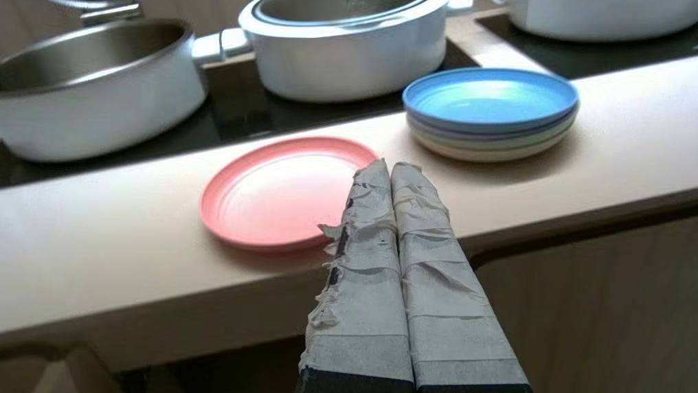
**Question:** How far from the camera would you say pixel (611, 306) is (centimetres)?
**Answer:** 51.3 cm

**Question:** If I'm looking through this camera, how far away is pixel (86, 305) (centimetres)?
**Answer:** 41.1 cm

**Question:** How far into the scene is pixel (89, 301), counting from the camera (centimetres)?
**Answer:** 41.4 cm

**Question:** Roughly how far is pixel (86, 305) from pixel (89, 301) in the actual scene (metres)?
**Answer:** 0.004 m

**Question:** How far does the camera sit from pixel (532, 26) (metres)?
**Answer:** 0.784 m

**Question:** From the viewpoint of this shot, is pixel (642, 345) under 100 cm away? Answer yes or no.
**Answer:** yes

